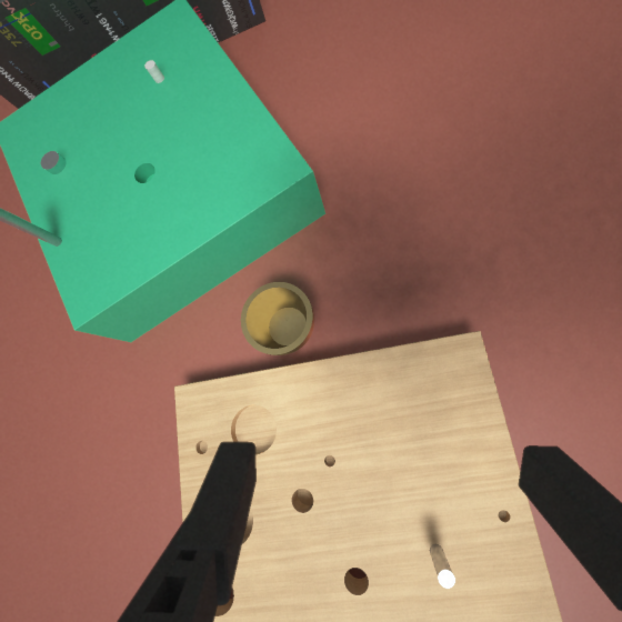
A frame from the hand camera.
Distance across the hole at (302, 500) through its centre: 14 mm
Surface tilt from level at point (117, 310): 89 degrees
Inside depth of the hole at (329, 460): 7 mm
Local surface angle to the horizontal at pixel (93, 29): 90 degrees
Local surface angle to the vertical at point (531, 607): 90 degrees
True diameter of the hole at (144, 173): 16 mm
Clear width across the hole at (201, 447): 8 mm
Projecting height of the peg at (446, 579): 32 mm
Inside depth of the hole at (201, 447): 5 mm
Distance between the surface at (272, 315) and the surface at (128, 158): 151 mm
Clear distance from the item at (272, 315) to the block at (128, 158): 38 mm
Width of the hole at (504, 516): 6 mm
